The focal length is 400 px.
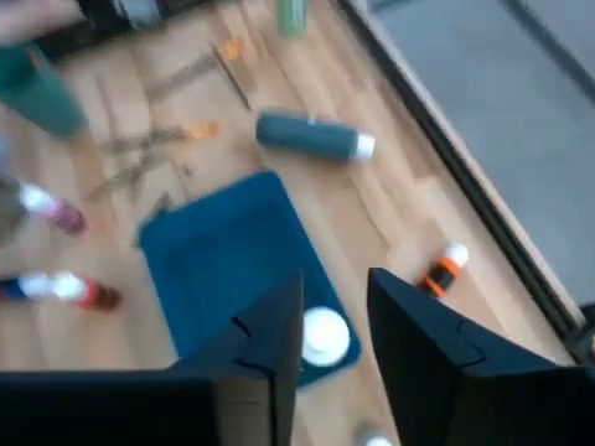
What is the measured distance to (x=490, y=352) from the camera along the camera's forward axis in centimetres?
6.3

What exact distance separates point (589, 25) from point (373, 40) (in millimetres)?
1686

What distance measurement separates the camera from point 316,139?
21.65 inches

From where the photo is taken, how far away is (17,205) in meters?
0.580

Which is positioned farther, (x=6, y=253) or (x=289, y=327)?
(x=6, y=253)

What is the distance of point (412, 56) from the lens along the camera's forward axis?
1717 millimetres

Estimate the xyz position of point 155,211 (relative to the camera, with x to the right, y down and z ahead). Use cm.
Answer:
(-20.0, -1.7, 57.3)

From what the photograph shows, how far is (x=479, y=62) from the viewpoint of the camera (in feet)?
5.527

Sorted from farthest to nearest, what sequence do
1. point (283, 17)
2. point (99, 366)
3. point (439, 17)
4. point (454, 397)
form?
point (439, 17), point (283, 17), point (99, 366), point (454, 397)

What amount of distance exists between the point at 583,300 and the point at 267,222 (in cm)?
127.0

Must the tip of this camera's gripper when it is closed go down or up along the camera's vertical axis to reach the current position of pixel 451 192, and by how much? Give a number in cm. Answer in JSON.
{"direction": "up", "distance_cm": 5.9}

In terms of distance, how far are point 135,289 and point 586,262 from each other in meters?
1.459

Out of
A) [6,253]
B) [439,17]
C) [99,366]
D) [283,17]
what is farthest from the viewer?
[439,17]

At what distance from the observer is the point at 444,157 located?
56.5 cm

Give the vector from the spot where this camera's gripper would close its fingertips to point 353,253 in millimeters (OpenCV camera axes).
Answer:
(61, 22, 421)

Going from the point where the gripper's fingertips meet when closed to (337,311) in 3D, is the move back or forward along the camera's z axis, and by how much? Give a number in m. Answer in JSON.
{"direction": "forward", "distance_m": 0.353}

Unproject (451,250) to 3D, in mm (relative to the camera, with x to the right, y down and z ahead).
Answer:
(191, 34, 495)

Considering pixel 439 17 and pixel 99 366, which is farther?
pixel 439 17

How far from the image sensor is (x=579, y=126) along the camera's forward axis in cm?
154.4

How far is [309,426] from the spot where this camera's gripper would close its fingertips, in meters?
0.413

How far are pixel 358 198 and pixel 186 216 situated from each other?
0.758ft

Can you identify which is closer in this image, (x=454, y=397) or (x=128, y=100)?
(x=454, y=397)

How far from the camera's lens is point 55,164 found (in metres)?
0.612

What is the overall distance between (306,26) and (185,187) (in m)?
0.345

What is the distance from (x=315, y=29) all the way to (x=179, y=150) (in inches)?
12.13

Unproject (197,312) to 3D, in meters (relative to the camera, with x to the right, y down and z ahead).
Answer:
(-0.127, 0.115, 0.520)

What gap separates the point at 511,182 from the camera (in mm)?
1478
